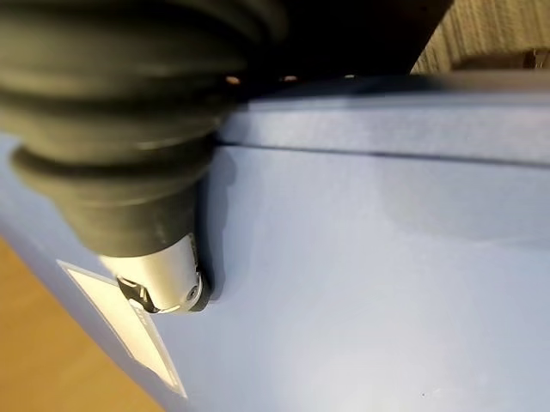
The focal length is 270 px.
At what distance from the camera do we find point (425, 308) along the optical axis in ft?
0.253

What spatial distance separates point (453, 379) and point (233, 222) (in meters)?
0.090

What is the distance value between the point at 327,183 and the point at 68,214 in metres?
0.074

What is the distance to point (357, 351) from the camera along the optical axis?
10.6 cm

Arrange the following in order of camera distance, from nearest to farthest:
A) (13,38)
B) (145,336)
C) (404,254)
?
1. (13,38)
2. (404,254)
3. (145,336)

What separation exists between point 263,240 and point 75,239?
17.2 centimetres

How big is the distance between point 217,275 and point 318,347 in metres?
0.055

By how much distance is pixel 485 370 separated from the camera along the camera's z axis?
0.080 meters

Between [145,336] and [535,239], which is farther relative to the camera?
[145,336]

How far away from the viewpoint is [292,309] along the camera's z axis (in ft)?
0.371

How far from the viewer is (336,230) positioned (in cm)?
7.7

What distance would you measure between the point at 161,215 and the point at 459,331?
0.302ft

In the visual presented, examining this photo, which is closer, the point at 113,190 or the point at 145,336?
the point at 113,190

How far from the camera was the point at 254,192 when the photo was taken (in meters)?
0.081

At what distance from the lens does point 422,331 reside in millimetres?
83

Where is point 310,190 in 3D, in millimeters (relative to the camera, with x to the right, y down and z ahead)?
(13, -8, 72)

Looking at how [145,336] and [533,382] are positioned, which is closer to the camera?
[533,382]

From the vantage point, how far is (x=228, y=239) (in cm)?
10.4

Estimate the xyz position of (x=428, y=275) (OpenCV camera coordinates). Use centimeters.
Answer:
(4.3, 1.5, 7.0)

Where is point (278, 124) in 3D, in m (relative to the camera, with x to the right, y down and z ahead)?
(0.004, -0.022, 0.062)

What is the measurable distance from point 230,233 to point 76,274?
0.237 m

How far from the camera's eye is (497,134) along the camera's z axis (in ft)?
0.138

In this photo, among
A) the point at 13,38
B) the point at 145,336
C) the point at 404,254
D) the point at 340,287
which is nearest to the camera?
the point at 13,38
